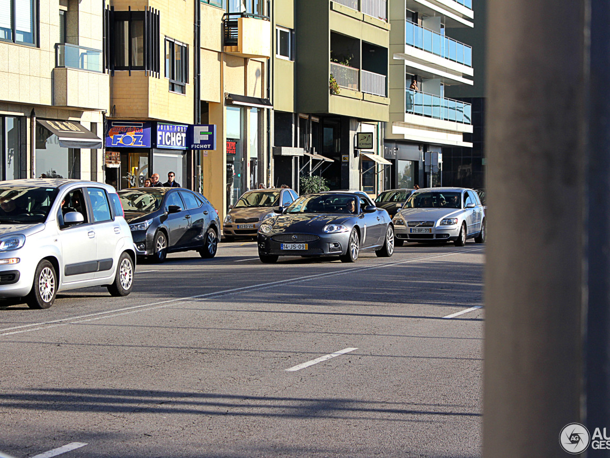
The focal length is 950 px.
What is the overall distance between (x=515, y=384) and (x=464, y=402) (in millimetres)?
4494

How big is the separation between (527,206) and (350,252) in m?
17.2

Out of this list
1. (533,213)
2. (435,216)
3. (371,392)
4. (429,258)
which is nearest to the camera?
(533,213)

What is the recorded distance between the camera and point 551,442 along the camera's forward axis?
2348mm

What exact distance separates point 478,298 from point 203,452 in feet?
28.5

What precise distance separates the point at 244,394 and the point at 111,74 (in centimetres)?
2628

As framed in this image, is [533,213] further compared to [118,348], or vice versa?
[118,348]

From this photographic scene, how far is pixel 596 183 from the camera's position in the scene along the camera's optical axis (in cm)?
228

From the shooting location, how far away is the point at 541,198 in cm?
230

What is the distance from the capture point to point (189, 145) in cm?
3483

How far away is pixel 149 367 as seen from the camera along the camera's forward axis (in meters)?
7.87

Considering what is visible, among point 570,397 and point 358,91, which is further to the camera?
point 358,91

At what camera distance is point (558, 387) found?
91.7 inches

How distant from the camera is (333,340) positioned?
945 centimetres

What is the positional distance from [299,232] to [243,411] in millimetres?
12743

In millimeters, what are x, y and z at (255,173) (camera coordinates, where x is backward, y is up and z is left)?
(-39574, 2335, 2066)

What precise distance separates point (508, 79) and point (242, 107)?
36044 mm

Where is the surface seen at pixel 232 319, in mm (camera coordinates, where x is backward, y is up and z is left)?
(-10828, -1039, 830)

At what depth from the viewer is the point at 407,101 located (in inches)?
2101

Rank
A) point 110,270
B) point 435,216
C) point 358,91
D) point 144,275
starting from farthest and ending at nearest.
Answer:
1. point 358,91
2. point 435,216
3. point 144,275
4. point 110,270

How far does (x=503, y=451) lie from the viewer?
2380 mm

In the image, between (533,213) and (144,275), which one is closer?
(533,213)

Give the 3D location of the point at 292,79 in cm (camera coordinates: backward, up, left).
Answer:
(-4184, 660, 57)
